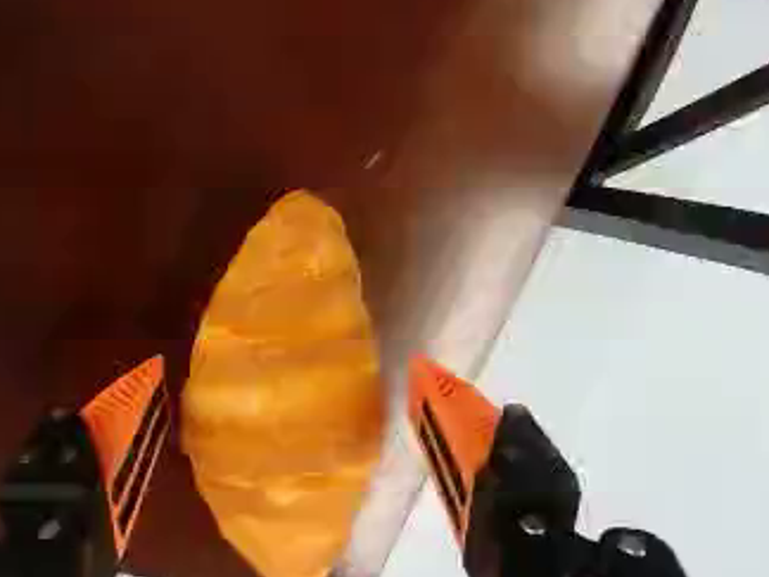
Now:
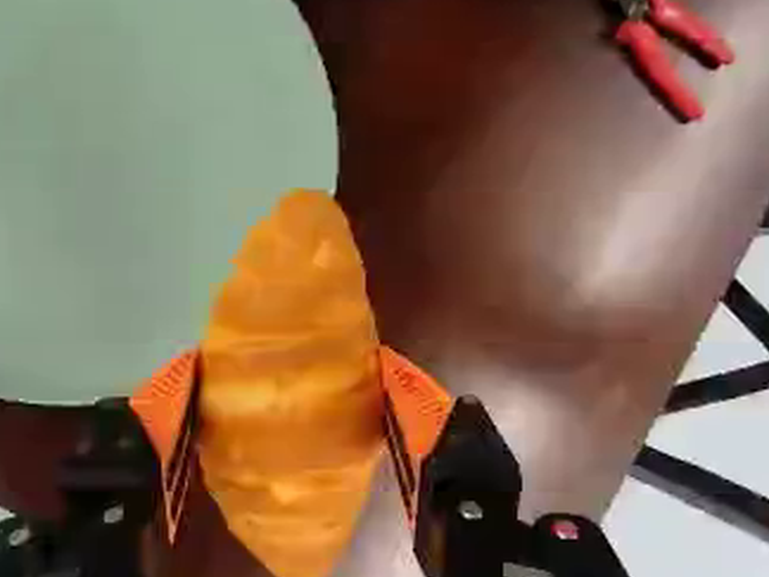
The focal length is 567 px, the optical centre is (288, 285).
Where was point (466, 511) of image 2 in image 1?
on the gripper
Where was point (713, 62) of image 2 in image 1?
out of view
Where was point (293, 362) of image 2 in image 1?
moved
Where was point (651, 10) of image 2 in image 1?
out of view
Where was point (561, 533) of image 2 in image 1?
on the gripper
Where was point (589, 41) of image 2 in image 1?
out of view
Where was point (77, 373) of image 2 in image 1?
out of view
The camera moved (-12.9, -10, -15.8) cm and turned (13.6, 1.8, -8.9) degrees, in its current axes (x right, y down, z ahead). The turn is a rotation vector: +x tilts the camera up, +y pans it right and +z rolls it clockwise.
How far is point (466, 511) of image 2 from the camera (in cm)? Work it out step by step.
Same point in image 1: it moves with the camera, so can't triangulate
Depth by eye ≈ 12.4 cm
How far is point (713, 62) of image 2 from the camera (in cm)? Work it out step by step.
Same point in image 1: out of view, so can't triangulate
Depth by eye ≈ 40.2 cm
